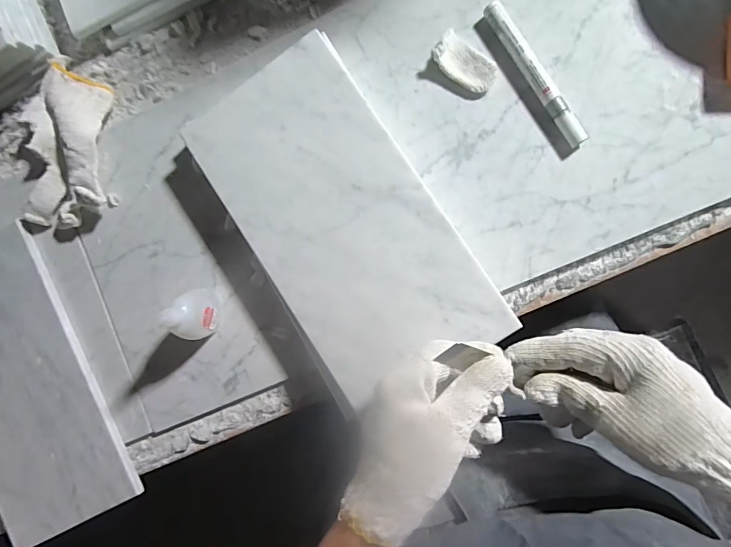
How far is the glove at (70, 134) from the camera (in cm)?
42.3
